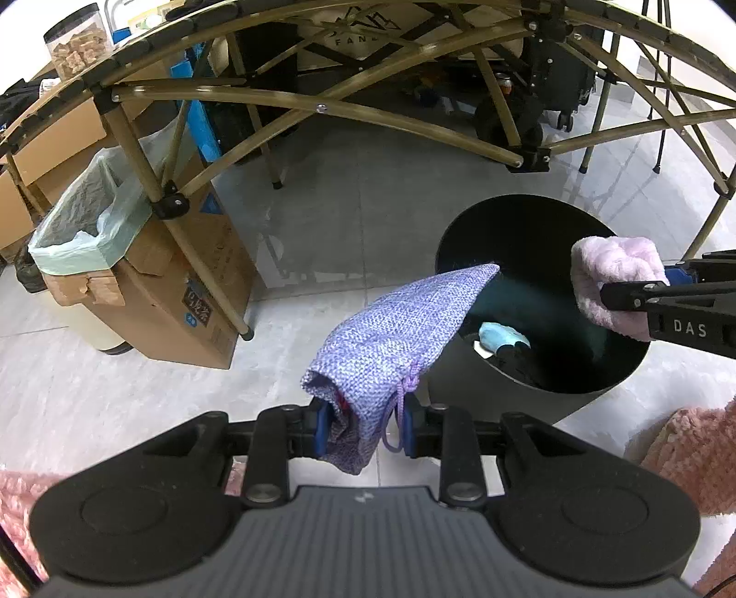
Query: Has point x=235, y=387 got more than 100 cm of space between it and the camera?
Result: No.
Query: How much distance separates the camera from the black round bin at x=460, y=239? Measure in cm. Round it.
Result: 34 cm.
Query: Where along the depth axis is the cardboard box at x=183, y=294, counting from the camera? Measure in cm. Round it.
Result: 43 cm.
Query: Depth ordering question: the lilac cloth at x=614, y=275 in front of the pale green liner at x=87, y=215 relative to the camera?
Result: Yes.
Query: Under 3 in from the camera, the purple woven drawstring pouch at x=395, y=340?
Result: No.
